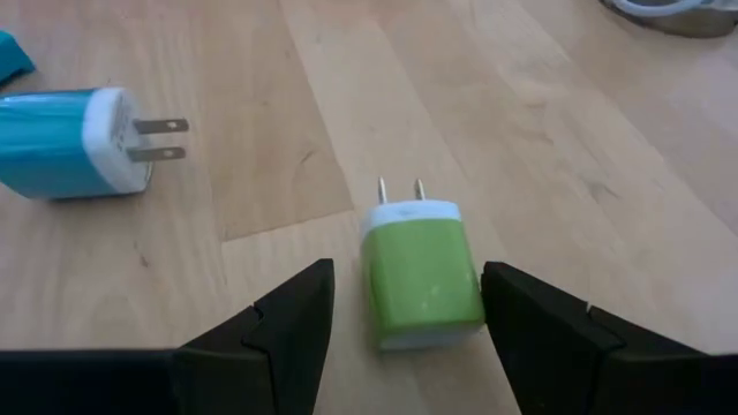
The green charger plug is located 1.3 centimeters from the end effector's fingertips.
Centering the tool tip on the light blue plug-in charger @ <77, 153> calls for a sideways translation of 9.8 centimeters to the left.
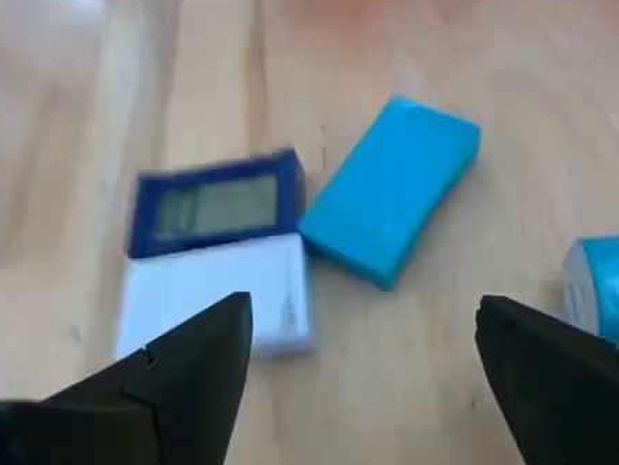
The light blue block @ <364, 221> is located 4.2 centimeters from the end effector's fingertips.
